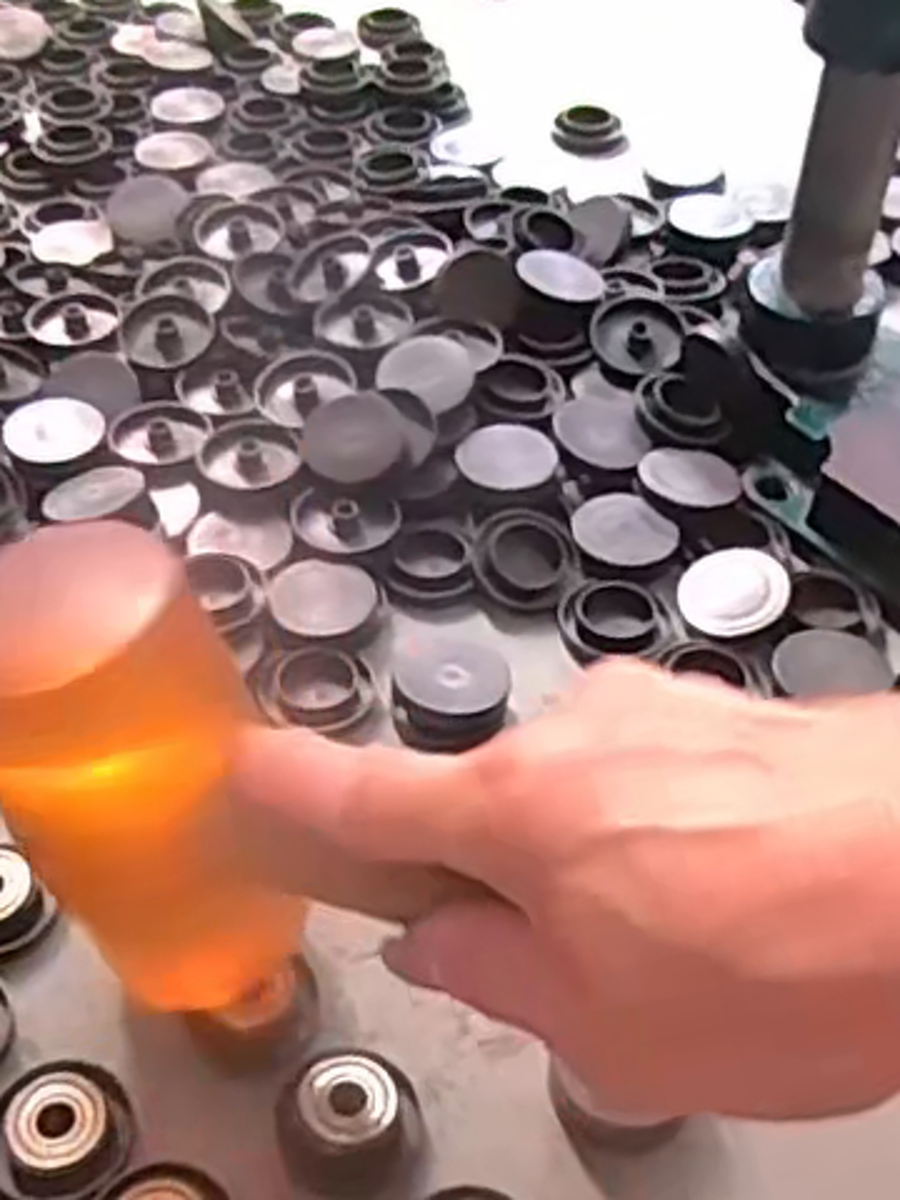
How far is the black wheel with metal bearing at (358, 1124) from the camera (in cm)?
30.9
